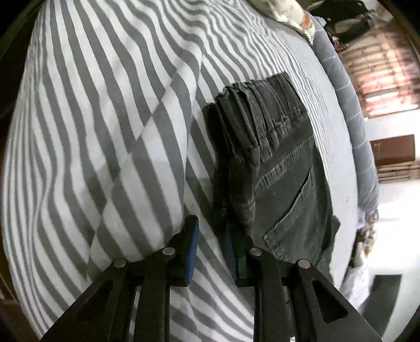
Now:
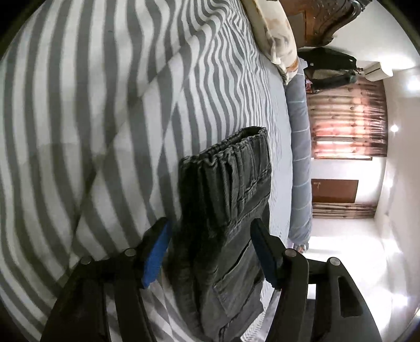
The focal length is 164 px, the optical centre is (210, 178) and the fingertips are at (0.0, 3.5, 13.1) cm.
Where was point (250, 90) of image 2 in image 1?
[264, 48]
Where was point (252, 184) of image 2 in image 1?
[283, 119]
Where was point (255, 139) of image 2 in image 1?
[272, 79]
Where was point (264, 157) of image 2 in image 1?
[291, 94]
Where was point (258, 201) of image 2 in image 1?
[299, 141]
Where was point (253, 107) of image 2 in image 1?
[273, 62]
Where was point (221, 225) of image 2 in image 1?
[246, 148]
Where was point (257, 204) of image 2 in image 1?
[299, 144]
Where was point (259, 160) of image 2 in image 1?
[285, 97]
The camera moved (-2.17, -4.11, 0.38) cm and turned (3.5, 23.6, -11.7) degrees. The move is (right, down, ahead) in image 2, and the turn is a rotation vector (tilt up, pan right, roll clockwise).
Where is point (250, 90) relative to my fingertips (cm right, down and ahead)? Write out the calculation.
In image 1: (264, 48)
Lens distortion: too large to triangulate
Estimated depth ≈ 21.2 cm
Right of the camera ≈ 5.9 cm
Down from the camera ≈ -13.0 cm
Offset = (right, down, depth) - fingertips = (5.9, -13.0, 21.2) - (0.0, 3.5, 13.1) = (5.9, -16.5, 8.1) cm
If I closed now, would that point be between the fingertips? no
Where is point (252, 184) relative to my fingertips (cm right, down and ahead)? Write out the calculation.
In image 1: (283, 119)
Lens distortion: too large to triangulate
Estimated depth ≈ 14.5 cm
Right of the camera = (x - centre x) × depth / focal length = (252 - 210) × 14.5 / 164 = 3.7 cm
Down from the camera = (y - centre y) × depth / focal length = (184 - 178) × 14.5 / 164 = 0.5 cm
Offset = (right, down, depth) - fingertips = (3.7, 0.5, 14.5) - (0.0, 3.5, 13.1) = (3.7, -3.0, 1.4) cm
If I closed now, would that point be between the fingertips? no
